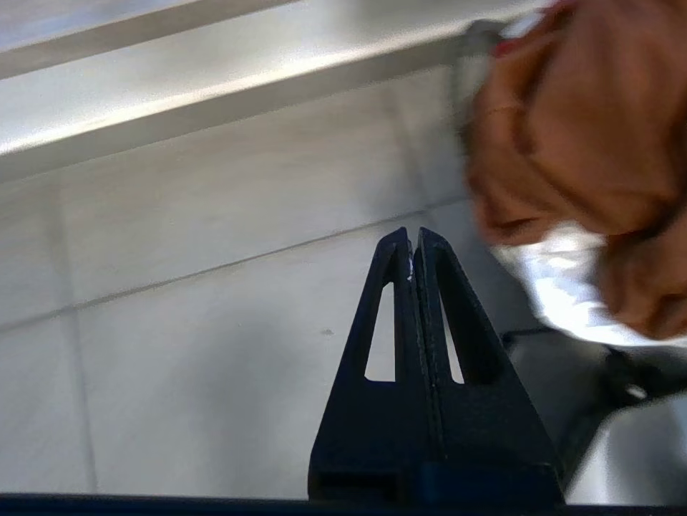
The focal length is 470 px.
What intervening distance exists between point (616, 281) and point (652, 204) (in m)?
0.066

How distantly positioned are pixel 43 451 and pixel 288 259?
0.471 metres

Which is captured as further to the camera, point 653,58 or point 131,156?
point 131,156

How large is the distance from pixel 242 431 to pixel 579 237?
1.827 feet

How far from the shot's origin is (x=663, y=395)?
44.4 cm

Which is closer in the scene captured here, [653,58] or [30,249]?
[653,58]

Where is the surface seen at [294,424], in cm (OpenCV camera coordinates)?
(-7.5, 25.1, 70.5)

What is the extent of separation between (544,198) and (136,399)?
661 mm

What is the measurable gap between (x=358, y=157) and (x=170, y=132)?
12.26 inches

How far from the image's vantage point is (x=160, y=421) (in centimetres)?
72.1

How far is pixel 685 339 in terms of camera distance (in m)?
0.362

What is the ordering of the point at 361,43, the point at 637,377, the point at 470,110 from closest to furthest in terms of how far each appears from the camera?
the point at 470,110 < the point at 637,377 < the point at 361,43

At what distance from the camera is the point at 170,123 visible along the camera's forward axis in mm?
763

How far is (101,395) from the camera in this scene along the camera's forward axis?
28.95 inches

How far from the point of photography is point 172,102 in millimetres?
721

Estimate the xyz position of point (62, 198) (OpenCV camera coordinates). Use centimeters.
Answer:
(-46.8, -9.9, 79.6)

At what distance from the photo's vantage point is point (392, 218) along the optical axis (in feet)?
2.459

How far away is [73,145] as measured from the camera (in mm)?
755

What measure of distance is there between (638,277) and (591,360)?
14.95 inches

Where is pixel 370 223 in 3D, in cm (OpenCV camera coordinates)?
(4.2, -5.6, 75.4)

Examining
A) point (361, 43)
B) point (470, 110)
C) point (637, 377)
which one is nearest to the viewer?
point (470, 110)

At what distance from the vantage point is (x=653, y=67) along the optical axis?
0.994 ft
